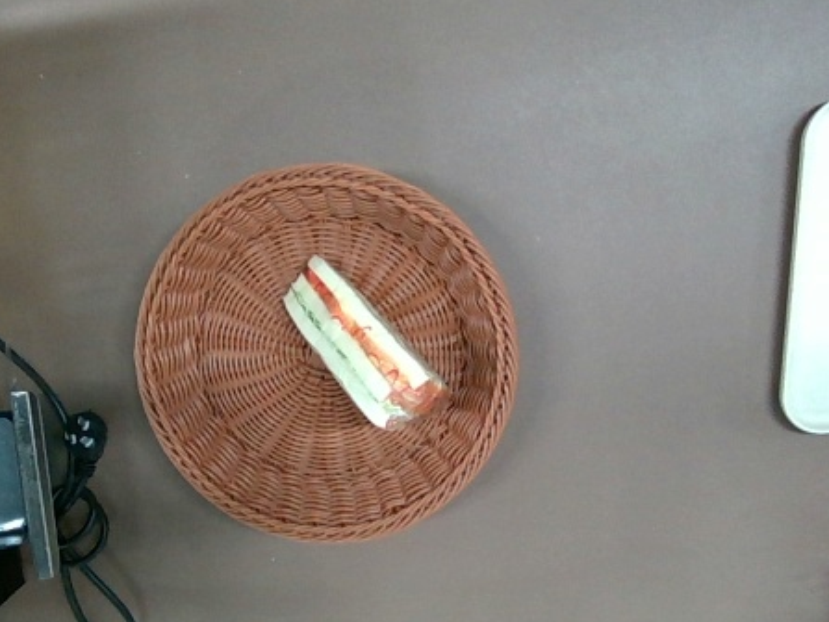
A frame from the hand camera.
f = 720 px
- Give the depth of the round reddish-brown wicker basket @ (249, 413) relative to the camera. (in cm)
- Approx. 59.3 cm.
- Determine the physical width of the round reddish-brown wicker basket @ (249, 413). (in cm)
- Approx. 28.7 cm.
